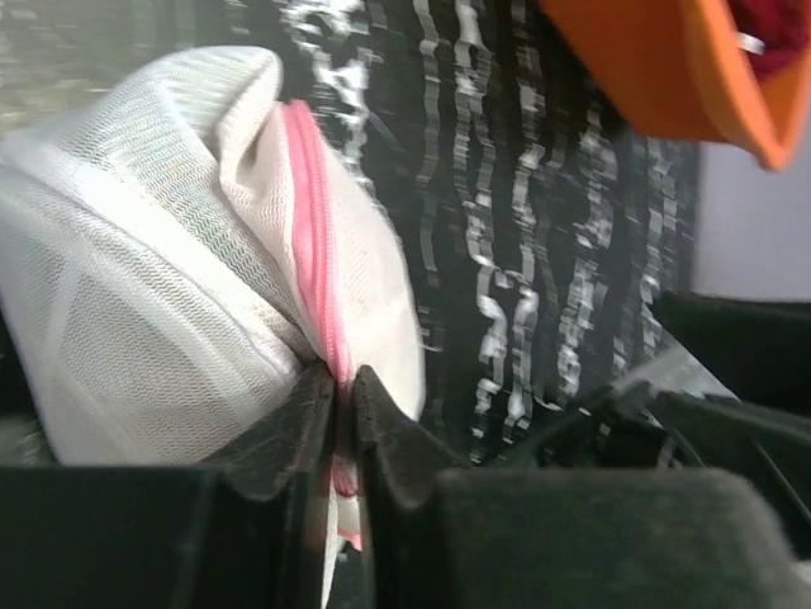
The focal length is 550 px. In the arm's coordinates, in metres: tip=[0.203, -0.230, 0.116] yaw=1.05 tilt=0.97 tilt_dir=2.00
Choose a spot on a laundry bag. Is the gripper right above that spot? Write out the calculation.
Laundry bag: at (193, 256)
Where the gripper would land: (182, 325)
Error right in the picture ~ -0.039 m
Error up in the picture ~ 0.033 m
Picture right, in the arm's axes = (cos(yaw), sin(yaw)) = (cos(1.05), sin(1.05)) = (0.498, 0.867)
Picture up, in the arm's axes = (-sin(yaw), cos(yaw)) = (-0.867, 0.498)
Move = error right * picture right + error up * picture up = -0.039 * (0.498, 0.867) + 0.033 * (-0.867, 0.498) = (-0.048, -0.017) m
Target = tip + move = (0.203, -0.230) + (-0.048, -0.017) = (0.155, -0.247) m
Distance to move = sqrt((-0.048)**2 + (-0.017)**2) = 0.051 m
Lined up (within 0.02 m)? 0.051 >= 0.02, so no
